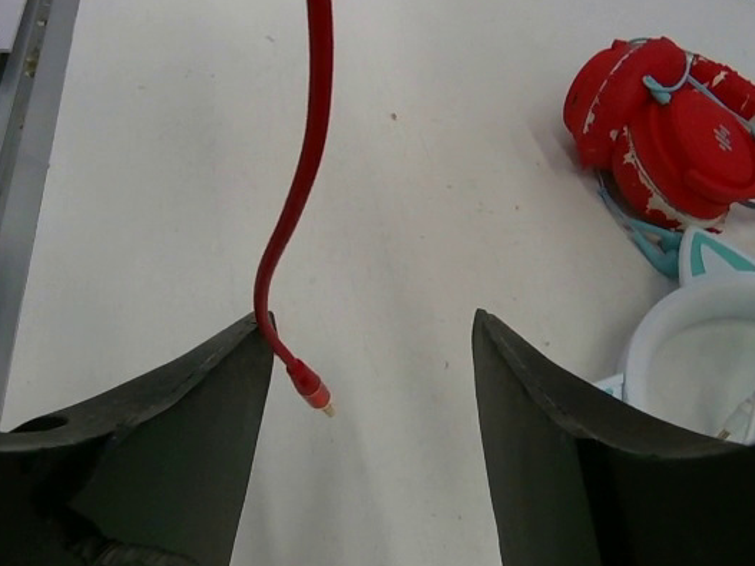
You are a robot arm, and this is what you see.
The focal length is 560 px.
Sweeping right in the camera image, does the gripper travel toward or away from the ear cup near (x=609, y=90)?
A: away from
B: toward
B
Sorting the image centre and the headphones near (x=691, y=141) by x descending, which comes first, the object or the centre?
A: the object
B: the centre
A
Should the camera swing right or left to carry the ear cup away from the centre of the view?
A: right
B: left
B
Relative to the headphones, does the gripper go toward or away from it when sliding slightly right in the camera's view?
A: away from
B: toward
B
